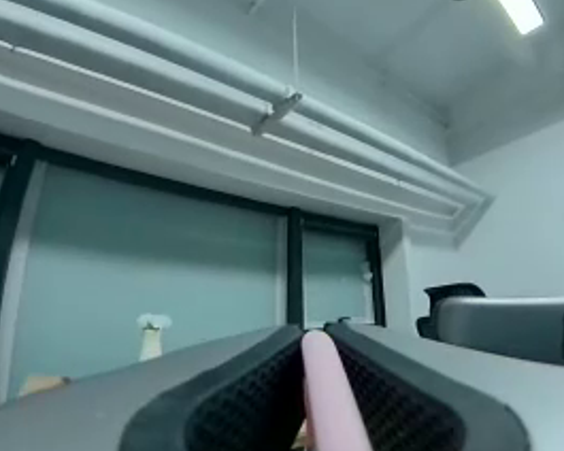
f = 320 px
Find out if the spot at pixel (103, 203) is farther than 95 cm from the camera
yes
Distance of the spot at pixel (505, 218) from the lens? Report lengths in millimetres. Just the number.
2567
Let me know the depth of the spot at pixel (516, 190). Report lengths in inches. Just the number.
98.8
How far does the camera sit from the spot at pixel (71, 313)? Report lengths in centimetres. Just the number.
140.5
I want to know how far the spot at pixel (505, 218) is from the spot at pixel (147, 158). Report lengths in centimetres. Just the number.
291.0
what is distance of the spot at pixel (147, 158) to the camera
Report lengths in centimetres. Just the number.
151.2
